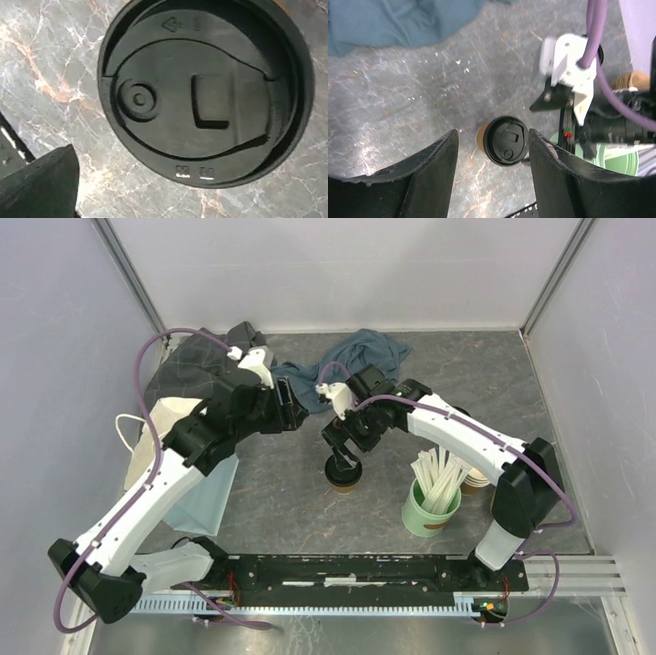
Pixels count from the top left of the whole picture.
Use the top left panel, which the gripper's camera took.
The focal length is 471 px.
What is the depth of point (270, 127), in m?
0.17
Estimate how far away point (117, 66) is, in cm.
17.8
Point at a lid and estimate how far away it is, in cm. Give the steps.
Pixel: (210, 162)
Opposite edges: (97, 81), (313, 81)
Apparent size = 313 − 97 = 216 px
True size ≈ 8.3 cm
Depth = focal length × true size ÷ apparent size = 471 × 8.3 ÷ 216 = 18.1 cm
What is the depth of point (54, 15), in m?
0.29
